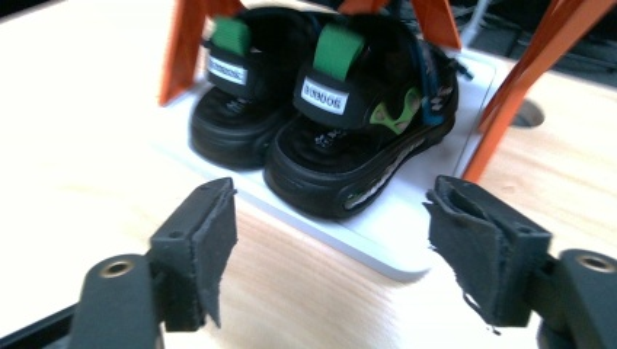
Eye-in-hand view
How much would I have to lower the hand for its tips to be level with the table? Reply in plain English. I'd estimate 88 mm.
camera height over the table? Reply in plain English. The camera is at 179 mm.
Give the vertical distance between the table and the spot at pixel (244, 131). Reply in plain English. It's 36 mm up.
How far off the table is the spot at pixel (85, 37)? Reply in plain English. Its height is 0 mm.
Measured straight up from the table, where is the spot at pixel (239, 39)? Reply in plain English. It's 88 mm up.
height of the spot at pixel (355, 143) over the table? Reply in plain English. It's 46 mm up.
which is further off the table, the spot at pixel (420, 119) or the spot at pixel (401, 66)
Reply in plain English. It's the spot at pixel (401, 66).
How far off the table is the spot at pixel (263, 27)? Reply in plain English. Its height is 84 mm.
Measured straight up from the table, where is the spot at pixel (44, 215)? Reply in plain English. It's 0 mm up.
